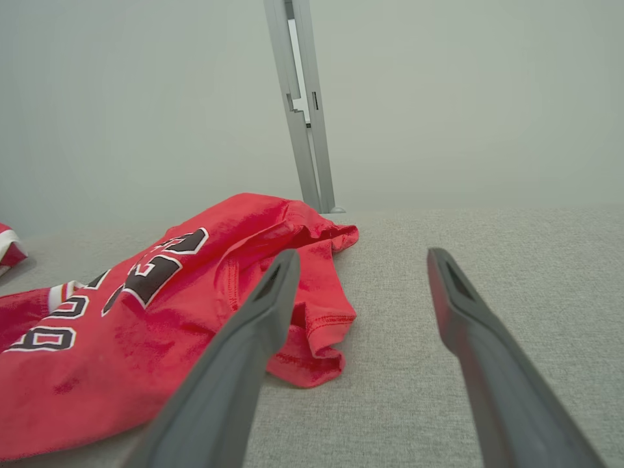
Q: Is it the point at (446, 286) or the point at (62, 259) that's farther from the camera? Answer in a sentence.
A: Between the point at (446, 286) and the point at (62, 259), the one lying at greater depth is the point at (62, 259).
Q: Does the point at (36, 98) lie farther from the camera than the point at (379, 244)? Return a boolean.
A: True
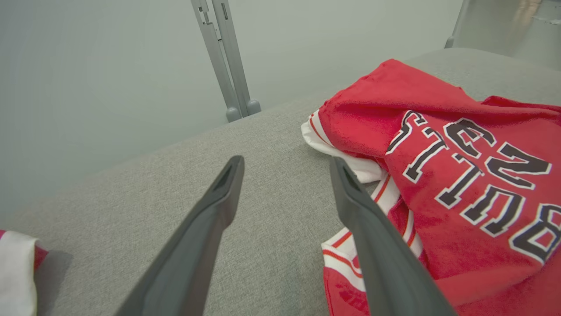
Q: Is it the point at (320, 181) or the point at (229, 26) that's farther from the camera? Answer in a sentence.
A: Between the point at (320, 181) and the point at (229, 26), the one lying at greater depth is the point at (229, 26).
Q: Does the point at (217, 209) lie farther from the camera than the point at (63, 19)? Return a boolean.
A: False
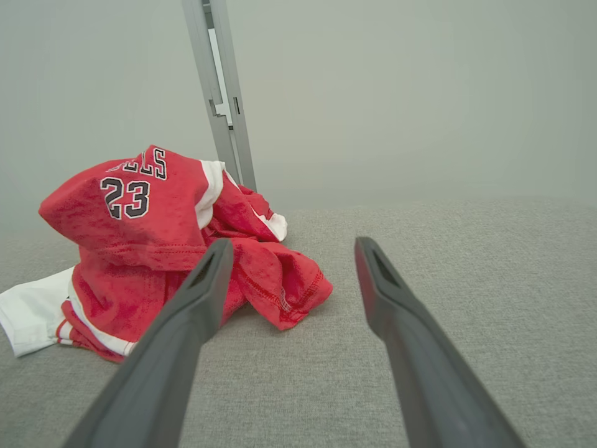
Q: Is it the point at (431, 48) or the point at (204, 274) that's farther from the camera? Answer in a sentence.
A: Between the point at (431, 48) and the point at (204, 274), the one lying at greater depth is the point at (431, 48).
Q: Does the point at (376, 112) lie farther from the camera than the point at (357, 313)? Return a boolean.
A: True
